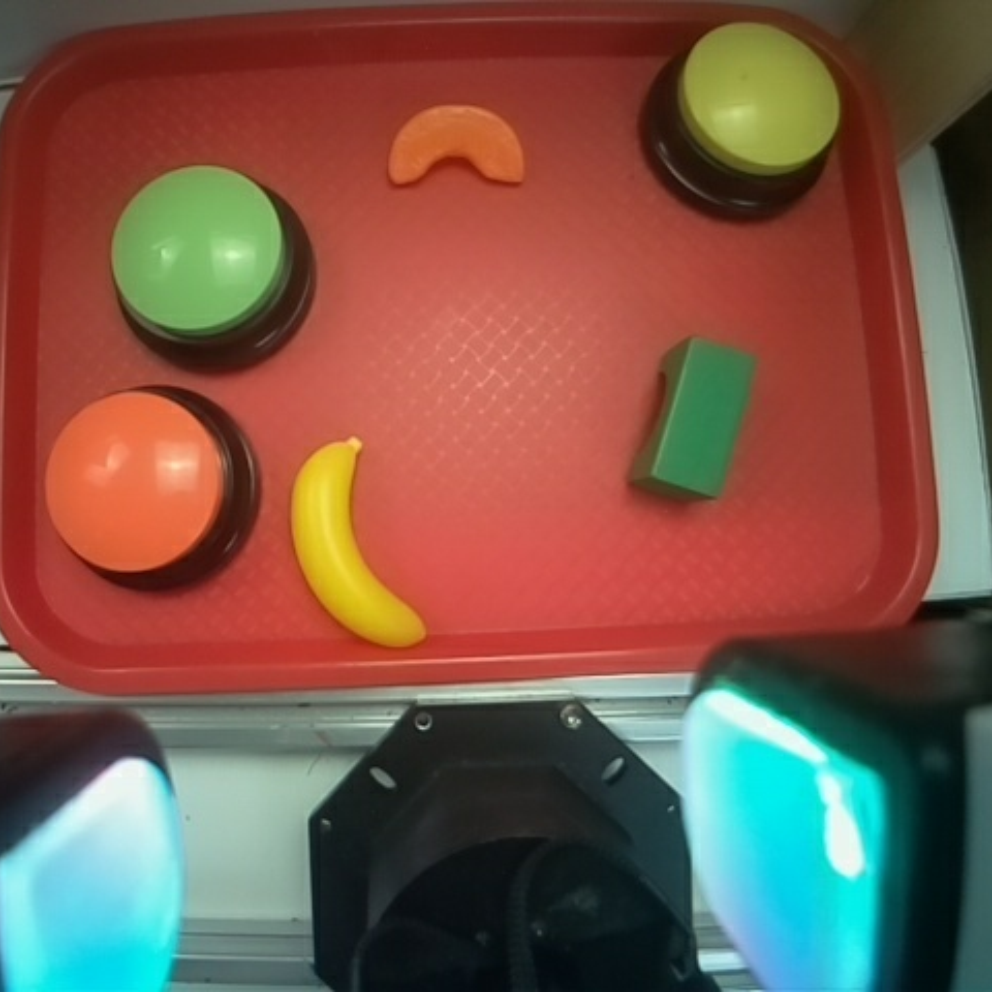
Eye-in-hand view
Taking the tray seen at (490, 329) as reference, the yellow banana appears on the left side in the photo.
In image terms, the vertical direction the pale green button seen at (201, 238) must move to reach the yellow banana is down.
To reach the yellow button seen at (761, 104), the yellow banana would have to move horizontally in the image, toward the right.
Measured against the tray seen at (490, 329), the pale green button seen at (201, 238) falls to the left in the image.
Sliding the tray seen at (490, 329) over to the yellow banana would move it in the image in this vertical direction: down.
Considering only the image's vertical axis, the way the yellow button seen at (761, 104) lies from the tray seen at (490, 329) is up.
